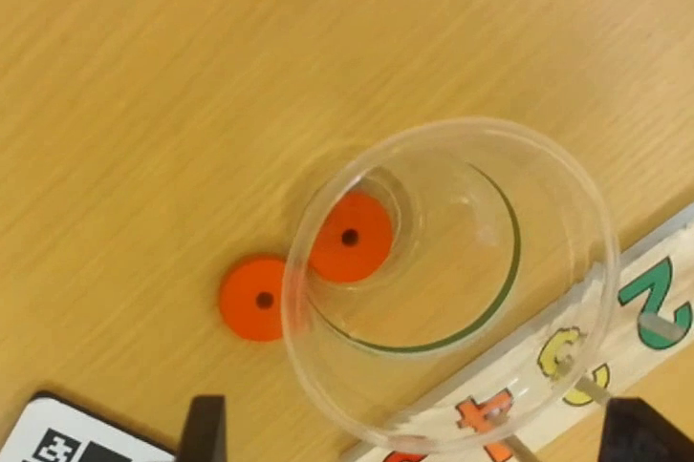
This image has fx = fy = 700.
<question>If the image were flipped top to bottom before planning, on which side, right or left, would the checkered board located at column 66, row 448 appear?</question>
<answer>left</answer>
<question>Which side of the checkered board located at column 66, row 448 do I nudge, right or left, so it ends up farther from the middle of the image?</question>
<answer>right</answer>
